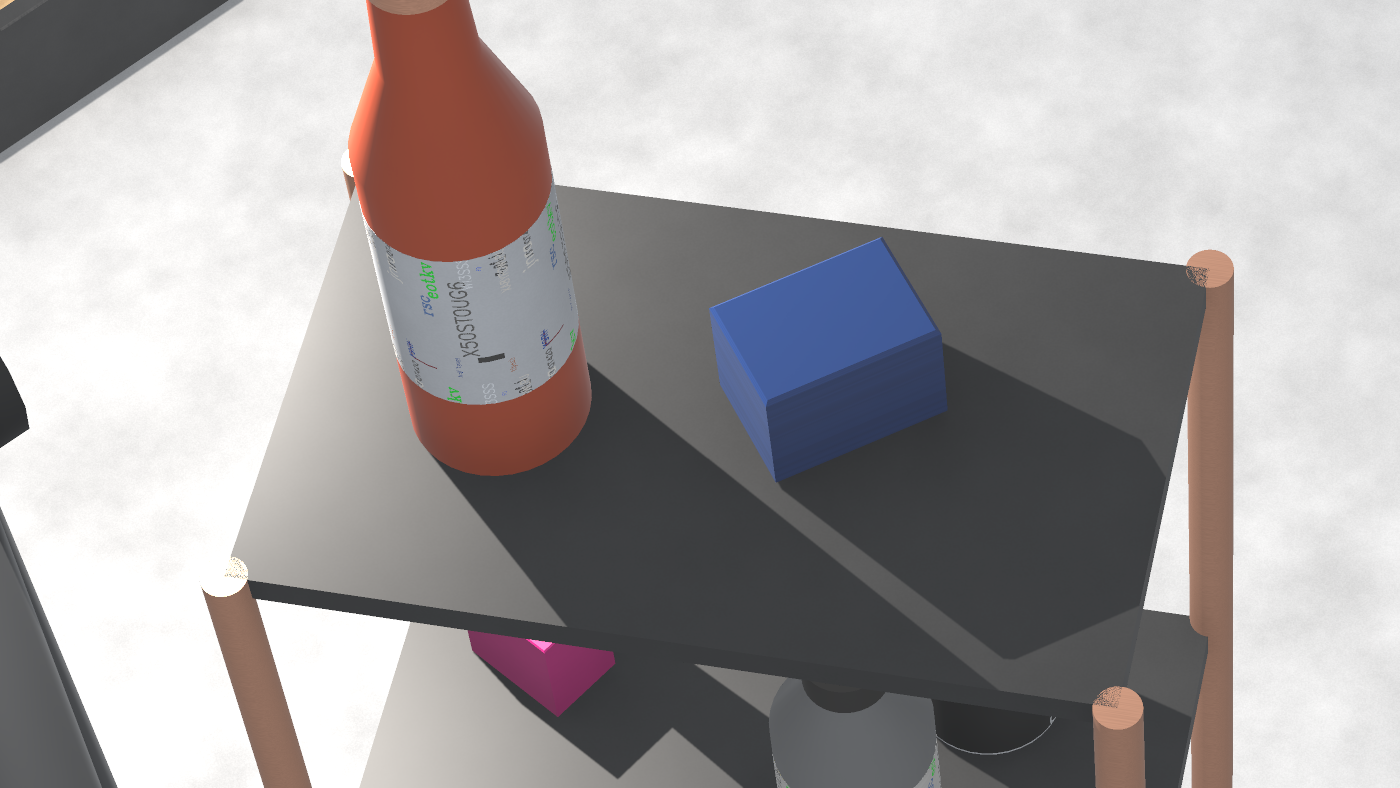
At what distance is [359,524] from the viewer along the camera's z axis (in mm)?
1560

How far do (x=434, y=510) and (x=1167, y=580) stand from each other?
31.22 inches

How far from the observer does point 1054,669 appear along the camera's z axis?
59.25 inches

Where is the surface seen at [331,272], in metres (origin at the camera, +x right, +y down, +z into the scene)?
(-0.123, -0.041, 1.621)

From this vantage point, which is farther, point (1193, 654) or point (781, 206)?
point (781, 206)

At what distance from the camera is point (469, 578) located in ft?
5.066

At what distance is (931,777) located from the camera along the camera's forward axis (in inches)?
64.87

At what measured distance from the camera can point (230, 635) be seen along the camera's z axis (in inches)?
61.69

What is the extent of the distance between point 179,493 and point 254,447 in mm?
44

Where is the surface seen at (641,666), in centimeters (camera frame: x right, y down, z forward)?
(-2.1, 10.0, 177.1)

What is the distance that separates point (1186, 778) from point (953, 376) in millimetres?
692

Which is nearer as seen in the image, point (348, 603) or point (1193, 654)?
point (348, 603)

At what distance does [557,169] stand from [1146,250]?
30.4 centimetres

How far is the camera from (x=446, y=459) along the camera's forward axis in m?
1.568

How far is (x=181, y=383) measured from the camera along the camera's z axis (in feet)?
7.904

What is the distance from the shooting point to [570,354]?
154.3 centimetres

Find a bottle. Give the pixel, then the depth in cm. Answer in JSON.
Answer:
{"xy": [852, 738], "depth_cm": 161.4}

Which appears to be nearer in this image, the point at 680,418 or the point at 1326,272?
the point at 680,418
